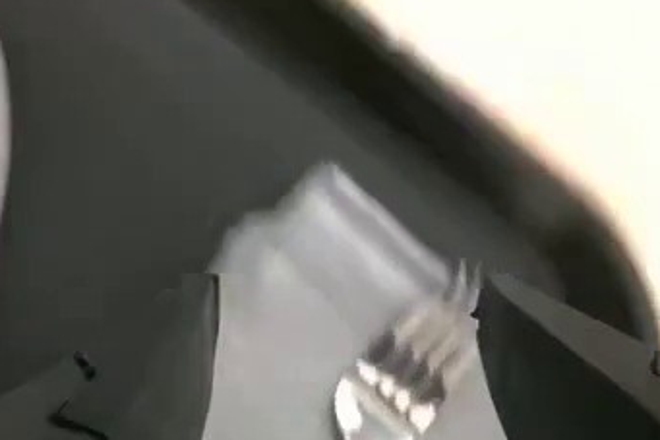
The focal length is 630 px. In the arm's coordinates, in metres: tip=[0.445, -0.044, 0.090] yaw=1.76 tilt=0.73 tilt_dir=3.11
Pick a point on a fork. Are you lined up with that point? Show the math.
Fork: pixel (368, 404)
Where the gripper would land if lowered straight down: (279, 361)
Error right in the image ≈ 0.028 m
Error up in the image ≈ -0.013 m
Image right, in the arm's axes = (cos(yaw), sin(yaw)) = (cos(1.76), sin(1.76)) = (-0.188, 0.982)
Image up, in the arm's axes = (-sin(yaw), cos(yaw)) = (-0.982, -0.188)
Move = error right × image right + error up × image up = 0.028 × (-0.188, 0.982) + (-0.013) × (-0.982, -0.188) = (0.008, 0.030) m
New position = tip + move = (0.445, -0.044) + (0.008, 0.030) = (0.453, -0.014) m
Distance to move = √(0.008² + 0.030²) = 0.031 m
Lined up (within 0.02 m)? 0.031 ≥ 0.02, so no
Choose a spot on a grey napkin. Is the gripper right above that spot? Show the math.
Grey napkin: pixel (306, 311)
Where the gripper would land if lowered straight down: (279, 361)
Error right in the image ≈ 0.008 m
Error up in the image ≈ 0.016 m
Image right, in the arm's axes = (cos(yaw), sin(yaw)) = (cos(1.76), sin(1.76)) = (-0.188, 0.982)
Image up, in the arm's axes = (-sin(yaw), cos(yaw)) = (-0.982, -0.188)
Move = error right × image right + error up × image up = 0.008 × (-0.188, 0.982) + 0.016 × (-0.982, -0.188) = (-0.017, 0.005) m
New position = tip + move = (0.445, -0.044) + (-0.017, 0.005) = (0.428, -0.039) m
Distance to move = √((-0.017)² + 0.005²) = 0.018 m
Lined up (within 0.02 m)? 0.018 < 0.02, so yes
